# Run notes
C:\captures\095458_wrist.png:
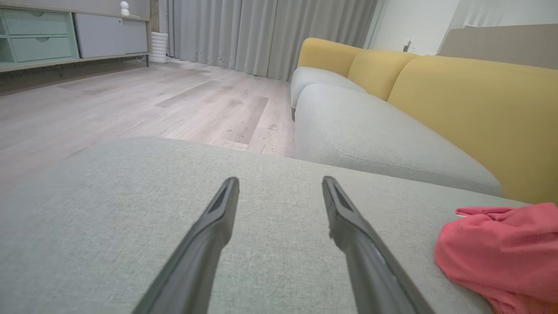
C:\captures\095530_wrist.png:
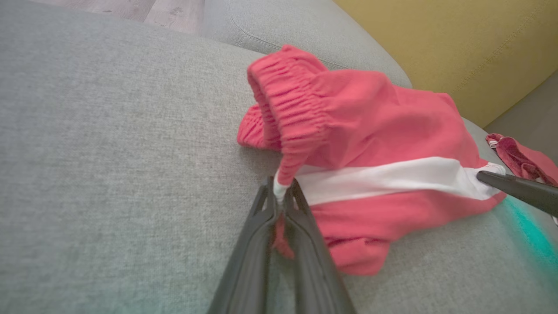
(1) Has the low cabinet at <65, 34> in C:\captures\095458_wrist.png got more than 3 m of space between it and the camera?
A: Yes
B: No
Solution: B
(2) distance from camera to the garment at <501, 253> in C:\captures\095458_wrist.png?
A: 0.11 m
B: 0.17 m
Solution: B
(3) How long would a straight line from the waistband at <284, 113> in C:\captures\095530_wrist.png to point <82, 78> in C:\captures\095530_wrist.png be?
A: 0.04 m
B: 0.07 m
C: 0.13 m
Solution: C
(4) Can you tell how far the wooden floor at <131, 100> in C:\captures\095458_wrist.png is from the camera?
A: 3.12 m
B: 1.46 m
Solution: B
